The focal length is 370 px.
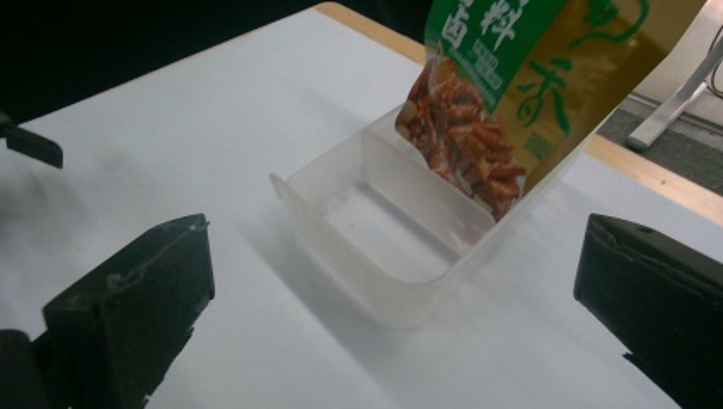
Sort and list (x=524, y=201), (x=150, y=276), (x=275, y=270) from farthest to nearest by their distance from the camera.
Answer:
(x=275, y=270) > (x=524, y=201) > (x=150, y=276)

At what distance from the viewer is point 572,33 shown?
185 millimetres

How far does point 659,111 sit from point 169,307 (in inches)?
67.03

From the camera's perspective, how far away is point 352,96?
0.428 meters

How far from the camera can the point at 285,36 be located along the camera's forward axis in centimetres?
51.4

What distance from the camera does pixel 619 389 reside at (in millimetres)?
232

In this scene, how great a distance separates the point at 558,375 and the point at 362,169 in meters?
0.213

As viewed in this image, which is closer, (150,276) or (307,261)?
(150,276)

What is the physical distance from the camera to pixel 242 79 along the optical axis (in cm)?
45.4

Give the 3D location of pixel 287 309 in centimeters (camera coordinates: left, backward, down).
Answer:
(5.4, -27.2, 7.7)

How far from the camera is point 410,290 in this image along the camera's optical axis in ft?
0.609

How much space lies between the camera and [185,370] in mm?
248

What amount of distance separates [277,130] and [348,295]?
0.204m

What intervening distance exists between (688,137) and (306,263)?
1.567m

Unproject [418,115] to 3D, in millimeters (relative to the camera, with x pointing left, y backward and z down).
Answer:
(-53, -343, -82)

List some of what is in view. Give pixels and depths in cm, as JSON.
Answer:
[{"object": "tub", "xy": [401, 230], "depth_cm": 31.1}]

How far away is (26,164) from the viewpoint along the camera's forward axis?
372 millimetres

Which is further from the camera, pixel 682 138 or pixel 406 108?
pixel 682 138
